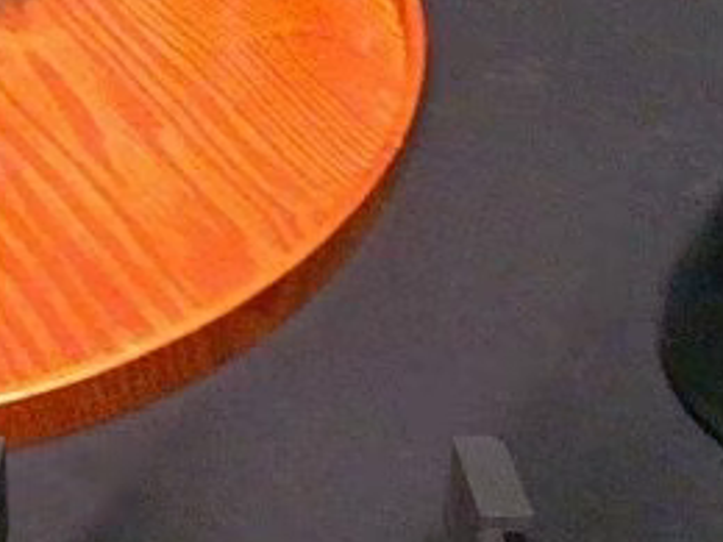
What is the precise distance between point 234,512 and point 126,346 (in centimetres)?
5.1

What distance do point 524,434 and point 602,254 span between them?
66mm

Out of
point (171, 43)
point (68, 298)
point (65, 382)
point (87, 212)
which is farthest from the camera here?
point (171, 43)

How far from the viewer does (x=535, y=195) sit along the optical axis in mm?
328

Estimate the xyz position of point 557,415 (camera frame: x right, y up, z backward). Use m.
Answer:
(0.046, -0.034, -0.278)

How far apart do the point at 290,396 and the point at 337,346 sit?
0.02 m

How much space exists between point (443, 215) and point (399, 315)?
0.132ft

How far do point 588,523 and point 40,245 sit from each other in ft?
0.51

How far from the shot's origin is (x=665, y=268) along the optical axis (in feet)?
1.03

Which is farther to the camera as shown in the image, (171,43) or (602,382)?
(171,43)

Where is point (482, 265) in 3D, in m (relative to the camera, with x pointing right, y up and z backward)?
(0.032, 0.002, -0.309)

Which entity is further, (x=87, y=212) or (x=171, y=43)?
(x=171, y=43)

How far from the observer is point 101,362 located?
25.2 centimetres

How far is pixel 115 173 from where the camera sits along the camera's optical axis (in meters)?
0.32

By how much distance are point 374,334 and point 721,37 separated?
0.18 metres

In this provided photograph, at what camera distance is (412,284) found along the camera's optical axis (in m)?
0.30

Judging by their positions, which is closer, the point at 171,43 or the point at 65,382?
the point at 65,382

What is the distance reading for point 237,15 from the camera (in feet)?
1.22

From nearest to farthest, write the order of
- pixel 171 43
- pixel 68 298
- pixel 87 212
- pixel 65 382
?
pixel 65 382 → pixel 68 298 → pixel 87 212 → pixel 171 43

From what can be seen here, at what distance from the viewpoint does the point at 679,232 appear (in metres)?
0.32

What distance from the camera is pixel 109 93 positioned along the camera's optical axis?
0.34m

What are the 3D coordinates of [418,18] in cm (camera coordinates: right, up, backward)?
(1.8, 8.2, -35.6)

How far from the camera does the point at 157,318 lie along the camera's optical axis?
28.1 centimetres
